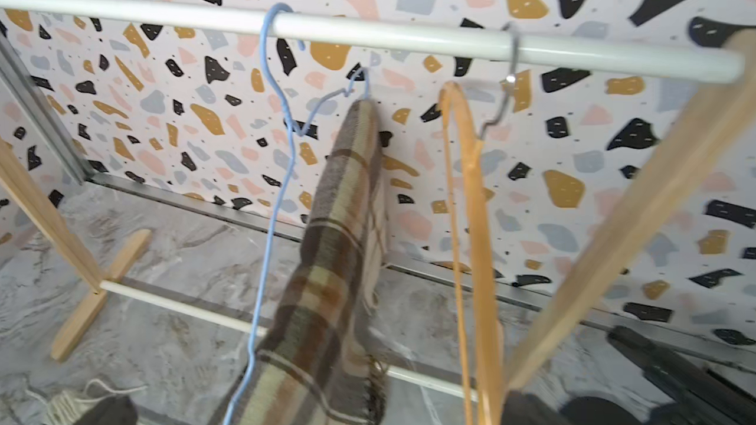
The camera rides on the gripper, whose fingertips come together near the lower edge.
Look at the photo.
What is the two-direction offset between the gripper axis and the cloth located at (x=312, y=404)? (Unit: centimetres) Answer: It's 1.0 cm left and 22.1 cm down in the gripper's frame.
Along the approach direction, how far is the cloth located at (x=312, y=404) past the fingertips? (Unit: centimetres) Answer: About 16.7 cm.
